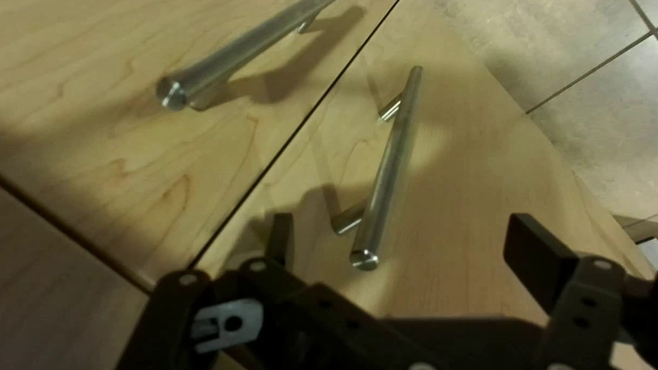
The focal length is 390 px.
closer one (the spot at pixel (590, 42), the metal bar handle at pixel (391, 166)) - The metal bar handle at pixel (391, 166)
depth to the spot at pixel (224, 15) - 22.6 cm
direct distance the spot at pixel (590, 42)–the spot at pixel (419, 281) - 67.7 cm
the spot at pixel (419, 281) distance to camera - 21.8 cm
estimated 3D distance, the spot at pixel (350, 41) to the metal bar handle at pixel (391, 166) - 17.6 cm
